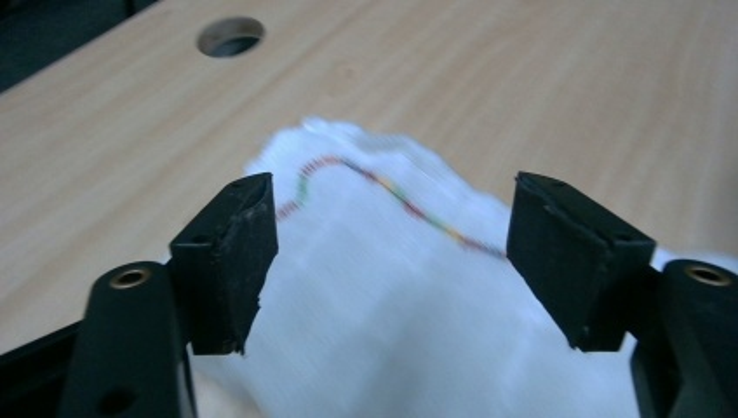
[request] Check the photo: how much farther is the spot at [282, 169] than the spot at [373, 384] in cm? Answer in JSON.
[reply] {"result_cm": 6}
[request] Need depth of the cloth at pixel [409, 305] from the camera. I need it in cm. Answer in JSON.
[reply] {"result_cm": 16}
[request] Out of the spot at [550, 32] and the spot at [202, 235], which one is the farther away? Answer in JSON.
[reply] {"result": "spot at [550, 32]"}
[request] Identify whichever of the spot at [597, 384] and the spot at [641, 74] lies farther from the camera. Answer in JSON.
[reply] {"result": "spot at [641, 74]"}
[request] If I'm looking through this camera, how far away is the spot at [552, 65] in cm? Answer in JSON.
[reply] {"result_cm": 24}
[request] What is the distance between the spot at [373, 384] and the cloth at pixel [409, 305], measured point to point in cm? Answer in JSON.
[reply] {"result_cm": 3}
